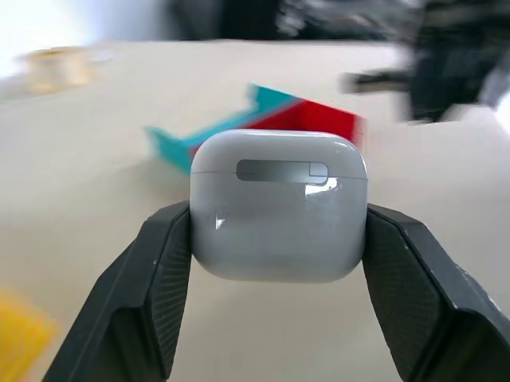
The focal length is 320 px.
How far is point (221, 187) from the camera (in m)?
0.088
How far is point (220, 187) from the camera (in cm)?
8.8
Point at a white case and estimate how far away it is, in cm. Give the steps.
Location: (279, 196)
Opposite edges: (189, 202), (365, 209)
Size in the image = √((365 − 189)² + (209 − 202)²) = 176 px
Physical size ≈ 5.0 cm
Distance from the camera = focal length × physical size / size in the image = 320 × 5.0 / 176 = 9.1 cm
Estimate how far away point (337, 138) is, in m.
0.092
